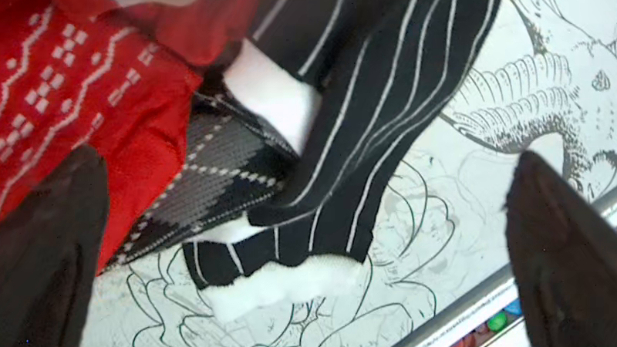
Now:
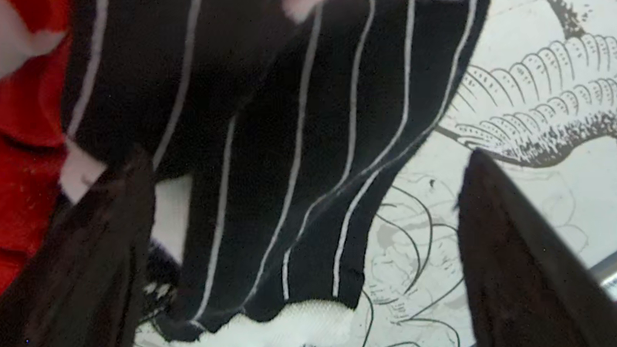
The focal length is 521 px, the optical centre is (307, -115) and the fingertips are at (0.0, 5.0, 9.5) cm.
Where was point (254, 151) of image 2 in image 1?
[366, 69]
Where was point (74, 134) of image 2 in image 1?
[257, 38]
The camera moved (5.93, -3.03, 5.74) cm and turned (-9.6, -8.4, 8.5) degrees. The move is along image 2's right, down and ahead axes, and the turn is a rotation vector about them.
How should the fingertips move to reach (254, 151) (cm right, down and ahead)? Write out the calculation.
Same point in image 1: (366, 69)
Lens distortion: small
With the camera's turn undone = (366, 69) rotated by (9.6, 8.4, -8.5) degrees = (461, -36)
Shift in x = 461 - 254 = 207 px
Pixels from centre = 461 - 307 = 154 px
Depth = (focal length · move right - pixels from centre · move ahead) / shift = (521 · 5.93 - 154 · 5.74) / 207 = (3089.53 - 883.96) / 207 = 2205.57 / 207 = 10.7 cm
Right of the camera ≈ -1.1 cm
Down from the camera ≈ 5.1 cm
Offset = (right, down, depth) - fingertips = (-1.1, 5.1, 10.7) - (0.0, 5.0, 9.5) = (-1.1, 0.1, 1.2) cm
Would the fingertips close on that exact spot? maybe
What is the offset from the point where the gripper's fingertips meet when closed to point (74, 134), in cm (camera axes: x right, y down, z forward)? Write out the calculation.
Same point in image 1: (257, 38)
Lens distortion: small
With the camera's turn undone = (257, 38) rotated by (9.6, 8.4, -8.5) degrees = (350, -53)
Shift in x = 350 - 74 = 276 px
Pixels from centre = 350 - 307 = 43 px
Depth = (focal length · move right - pixels from centre · move ahead) / shift = (521 · 5.93 - 43 · 5.74) / 276 = (3089.53 - 246.82) / 276 = 2842.71 / 276 = 10.3 cm
Right of the camera ≈ -4.6 cm
Down from the camera ≈ 4.6 cm
Offset = (right, down, depth) - fingertips = (-4.6, 4.6, 10.3) - (0.0, 5.0, 9.5) = (-4.6, -0.4, 0.8) cm
Would the fingertips close on that exact spot? maybe
